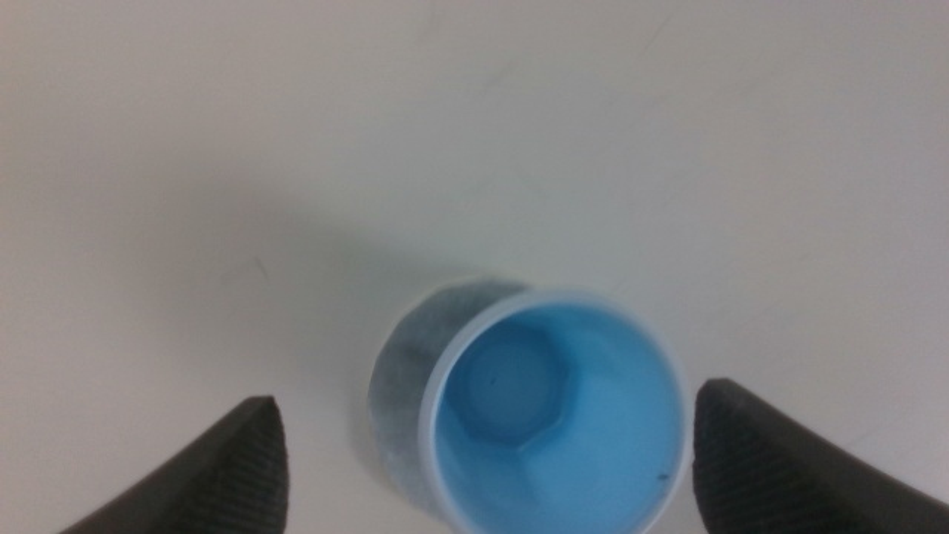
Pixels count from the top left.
Relative to the end effector, the cup falls on the right.
In the gripper's forward direction, the gap from the tips to the cup measures 112 millimeters.
